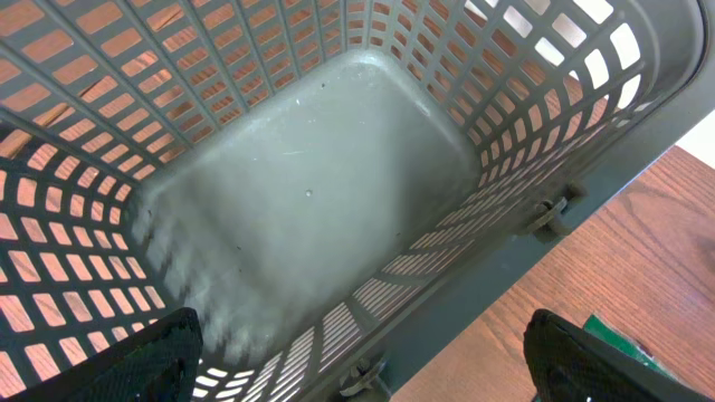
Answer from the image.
Question: Should the TCP slide left or right to align with the grey basket at (302, 225)?
Answer: left

Question: How far is the grey basket at (302, 225) from where the picture was taken (metres)? Leave out the unit.
Answer: 0.39

